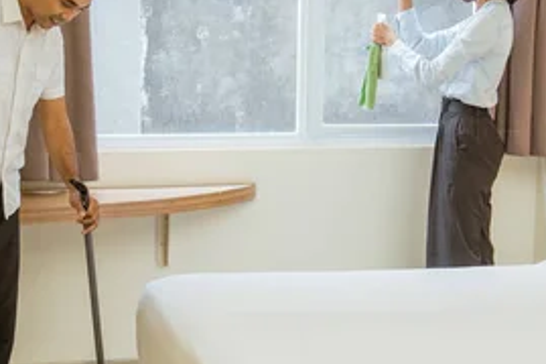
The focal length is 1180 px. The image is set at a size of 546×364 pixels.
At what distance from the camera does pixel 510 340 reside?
2691 millimetres

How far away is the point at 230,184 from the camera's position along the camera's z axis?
4.28 meters

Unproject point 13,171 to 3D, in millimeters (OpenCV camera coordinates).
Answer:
(-739, -28, 3364)

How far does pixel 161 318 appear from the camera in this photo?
9.51 feet

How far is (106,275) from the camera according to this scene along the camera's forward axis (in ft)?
13.9

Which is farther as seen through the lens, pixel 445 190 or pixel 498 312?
pixel 445 190

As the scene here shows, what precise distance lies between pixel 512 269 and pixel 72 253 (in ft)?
5.13

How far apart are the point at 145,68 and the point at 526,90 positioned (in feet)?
4.63

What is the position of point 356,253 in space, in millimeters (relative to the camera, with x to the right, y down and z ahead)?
(321, 274, 4519)

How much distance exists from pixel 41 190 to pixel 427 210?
4.90ft

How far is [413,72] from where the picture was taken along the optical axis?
13.6ft

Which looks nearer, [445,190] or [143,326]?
[143,326]

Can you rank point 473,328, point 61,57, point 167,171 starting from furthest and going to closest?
point 167,171
point 61,57
point 473,328

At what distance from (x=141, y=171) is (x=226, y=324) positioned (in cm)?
155

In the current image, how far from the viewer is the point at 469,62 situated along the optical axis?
410 centimetres

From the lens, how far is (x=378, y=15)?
4.52 metres

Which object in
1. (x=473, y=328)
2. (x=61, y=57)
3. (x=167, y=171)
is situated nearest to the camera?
(x=473, y=328)

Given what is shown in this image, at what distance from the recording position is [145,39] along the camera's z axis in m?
4.28

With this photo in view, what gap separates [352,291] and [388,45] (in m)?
1.35

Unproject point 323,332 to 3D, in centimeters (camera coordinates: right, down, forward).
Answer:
(12, 35, 273)

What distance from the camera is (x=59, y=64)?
3.48m

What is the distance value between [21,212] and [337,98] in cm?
142
